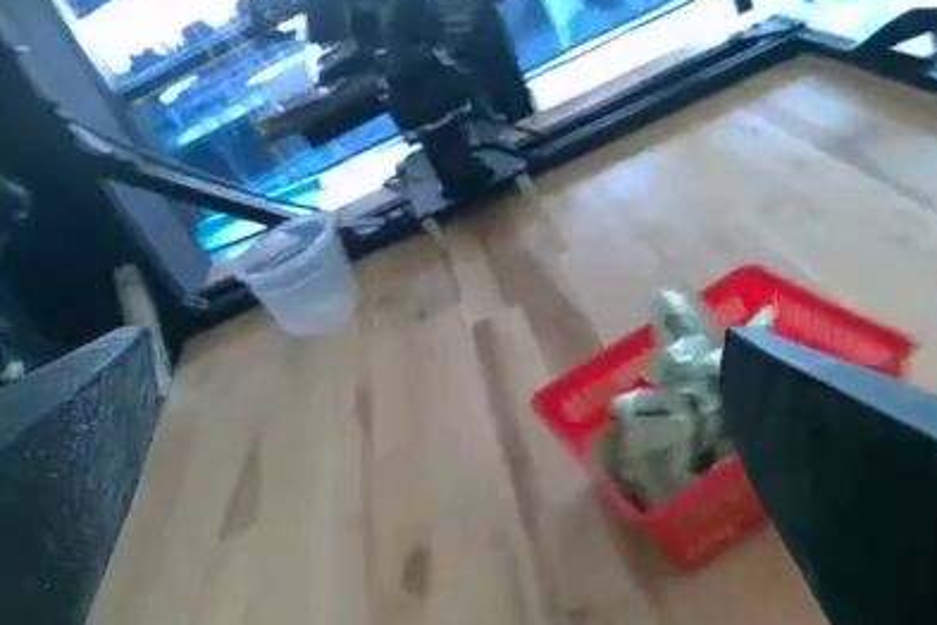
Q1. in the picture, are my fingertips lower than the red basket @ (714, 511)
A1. no

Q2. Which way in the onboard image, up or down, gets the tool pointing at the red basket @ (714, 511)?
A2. down

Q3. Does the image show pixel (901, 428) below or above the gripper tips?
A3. below

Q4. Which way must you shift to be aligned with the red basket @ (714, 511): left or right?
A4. right

